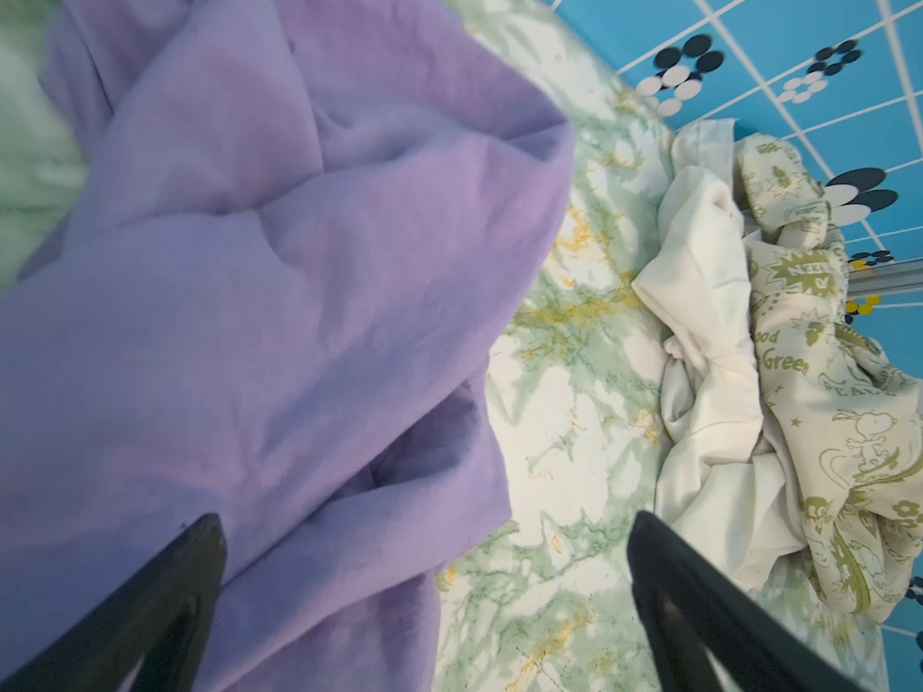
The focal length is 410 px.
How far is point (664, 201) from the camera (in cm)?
39.3
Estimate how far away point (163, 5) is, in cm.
15.2
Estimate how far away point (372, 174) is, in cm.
16.9
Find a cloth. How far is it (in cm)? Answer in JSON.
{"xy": [880, 475], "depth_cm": 33.7}
